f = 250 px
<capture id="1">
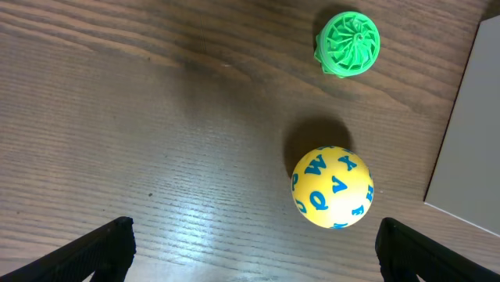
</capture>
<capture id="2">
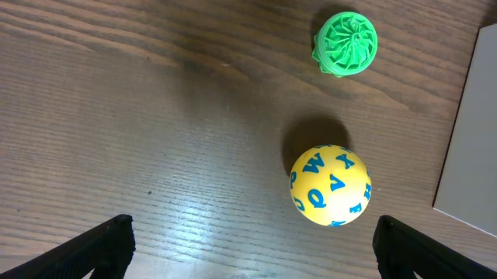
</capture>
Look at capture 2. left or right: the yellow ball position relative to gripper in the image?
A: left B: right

B

